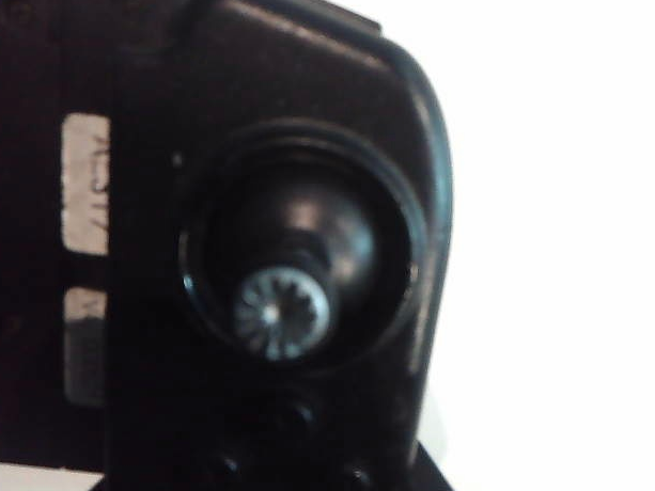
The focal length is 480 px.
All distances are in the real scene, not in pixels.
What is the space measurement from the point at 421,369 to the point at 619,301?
6.5cm

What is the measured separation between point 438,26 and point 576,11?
25 millimetres

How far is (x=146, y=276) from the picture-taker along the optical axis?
64mm

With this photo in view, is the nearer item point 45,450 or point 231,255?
point 231,255

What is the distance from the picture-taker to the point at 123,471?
0.071m

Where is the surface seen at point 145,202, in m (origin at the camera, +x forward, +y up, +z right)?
(0.062, 0.005, -0.023)

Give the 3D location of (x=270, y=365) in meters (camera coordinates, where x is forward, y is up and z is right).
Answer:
(0.066, -0.016, -0.008)

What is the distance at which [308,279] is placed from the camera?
6.0 centimetres

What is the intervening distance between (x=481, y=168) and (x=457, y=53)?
0.023 m

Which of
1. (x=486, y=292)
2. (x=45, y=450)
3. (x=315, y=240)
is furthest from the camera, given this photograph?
(x=486, y=292)

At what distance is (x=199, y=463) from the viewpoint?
0.070 meters

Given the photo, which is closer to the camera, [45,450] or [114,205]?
[114,205]

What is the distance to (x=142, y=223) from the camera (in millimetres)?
63

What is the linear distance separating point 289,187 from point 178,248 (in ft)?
0.054

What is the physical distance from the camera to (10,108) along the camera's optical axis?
0.222ft

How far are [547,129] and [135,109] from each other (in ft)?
0.250

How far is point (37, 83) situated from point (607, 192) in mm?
103

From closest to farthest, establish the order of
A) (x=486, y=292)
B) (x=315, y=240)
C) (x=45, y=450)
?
(x=315, y=240), (x=45, y=450), (x=486, y=292)

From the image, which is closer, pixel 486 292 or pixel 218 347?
pixel 218 347

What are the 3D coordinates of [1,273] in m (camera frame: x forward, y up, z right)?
(0.075, -0.004, -0.050)

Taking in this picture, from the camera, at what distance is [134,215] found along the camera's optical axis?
0.205ft

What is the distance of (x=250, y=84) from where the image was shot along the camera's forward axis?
0.059 meters

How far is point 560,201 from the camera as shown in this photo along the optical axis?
101mm
